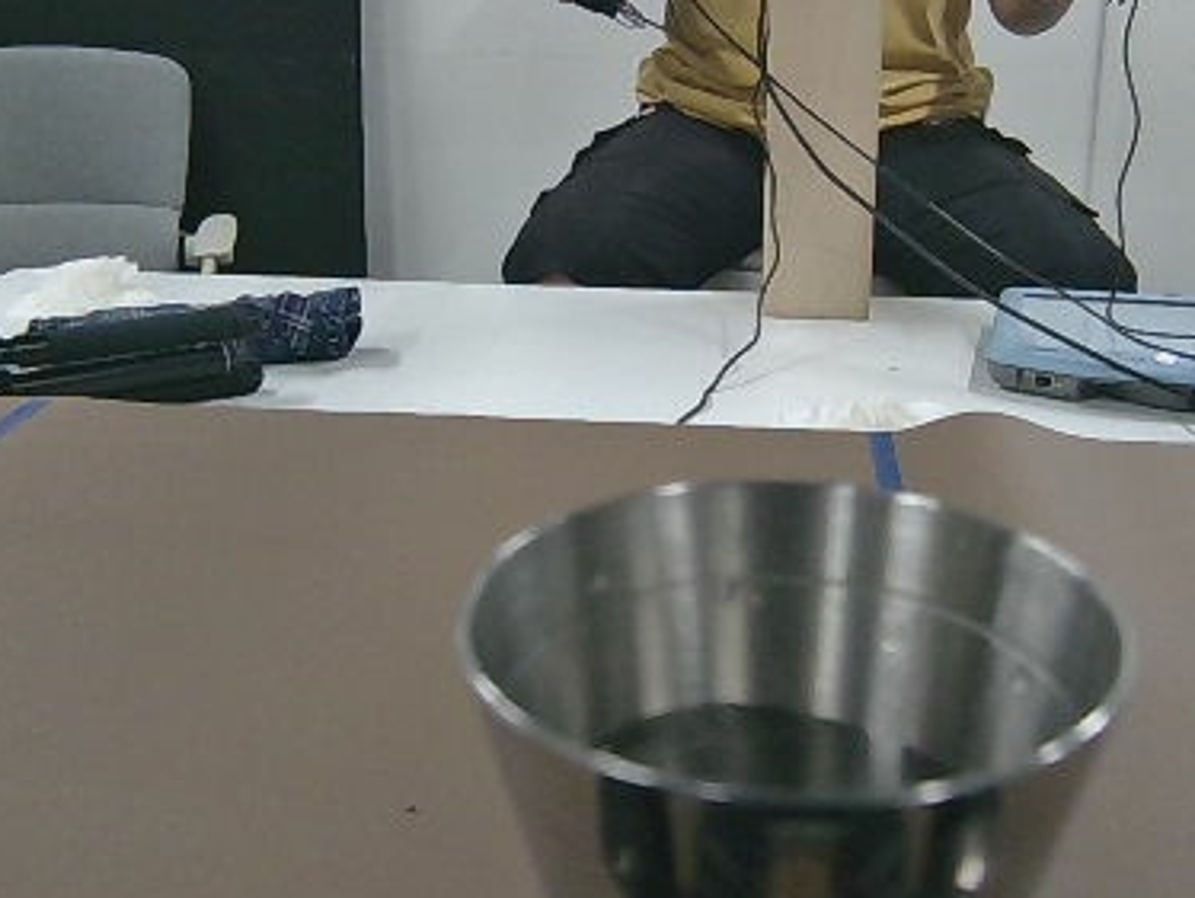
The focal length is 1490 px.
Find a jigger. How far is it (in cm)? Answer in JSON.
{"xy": [848, 883], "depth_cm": 17.6}
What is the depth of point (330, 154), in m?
2.42
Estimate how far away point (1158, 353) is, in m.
1.08
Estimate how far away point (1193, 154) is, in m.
2.48
